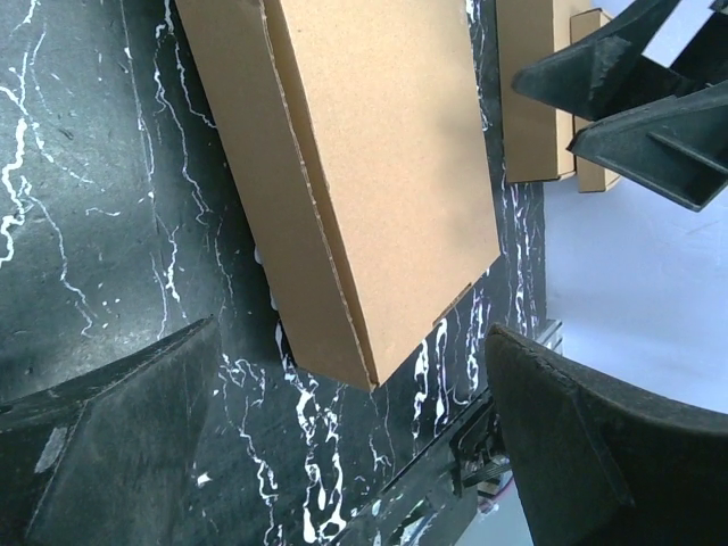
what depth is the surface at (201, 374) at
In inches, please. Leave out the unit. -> 5.2
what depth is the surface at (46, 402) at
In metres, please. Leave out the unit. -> 0.079
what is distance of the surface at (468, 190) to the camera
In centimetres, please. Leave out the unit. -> 30.2
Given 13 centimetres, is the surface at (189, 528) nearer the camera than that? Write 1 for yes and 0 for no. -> 0
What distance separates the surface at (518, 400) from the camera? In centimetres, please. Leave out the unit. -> 11.7
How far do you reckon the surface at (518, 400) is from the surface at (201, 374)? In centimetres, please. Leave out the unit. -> 9.0
